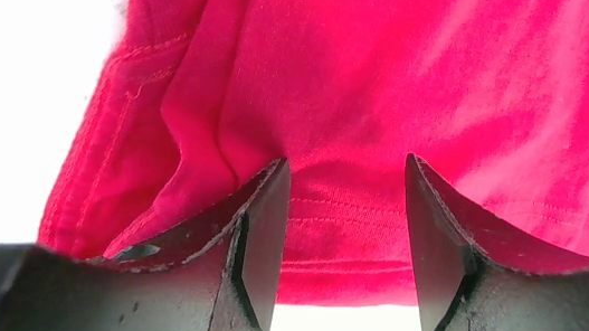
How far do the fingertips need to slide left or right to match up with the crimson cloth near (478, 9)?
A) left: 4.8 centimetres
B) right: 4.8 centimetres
B) right: 4.8 centimetres
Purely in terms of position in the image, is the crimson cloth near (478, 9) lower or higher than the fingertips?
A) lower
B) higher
B) higher
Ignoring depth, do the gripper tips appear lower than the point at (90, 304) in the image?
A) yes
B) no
B) no
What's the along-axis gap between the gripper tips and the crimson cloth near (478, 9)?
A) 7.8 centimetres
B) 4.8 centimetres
B) 4.8 centimetres
